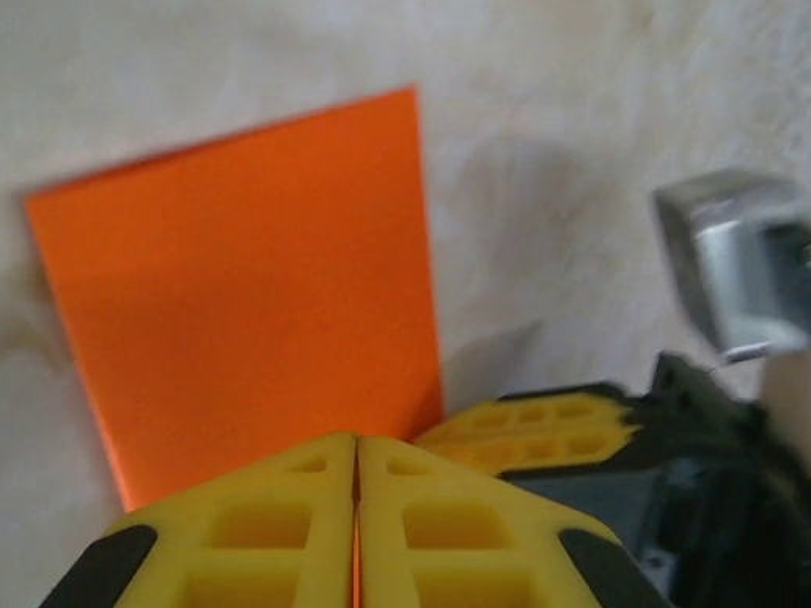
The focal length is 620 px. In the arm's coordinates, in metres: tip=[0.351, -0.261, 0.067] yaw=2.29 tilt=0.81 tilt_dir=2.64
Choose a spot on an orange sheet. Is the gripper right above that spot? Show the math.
Orange sheet: pixel (239, 280)
Going straight down, the gripper lands at: (189, 369)
Error right in the picture ≈ 0.012 m
Error up in the picture ≈ 0.017 m
Picture right, in the arm's axes = (cos(yaw), sin(yaw)) = (cos(2.29), sin(2.29)) = (-0.659, 0.752)
Picture up, in the arm's axes = (-sin(yaw), cos(yaw)) = (-0.752, -0.659)
Move = error right * picture right + error up * picture up = 0.012 * (-0.659, 0.752) + 0.017 * (-0.752, -0.659) = (-0.021, -0.002) m
Goal = tip + move = (0.351, -0.261) + (-0.021, -0.002) = (0.330, -0.263) m
Distance to move = sqrt((-0.021)^2 + (-0.002)^2) = 0.021 m
Lined up (within 0.02 m)? 0.021 >= 0.02, so no
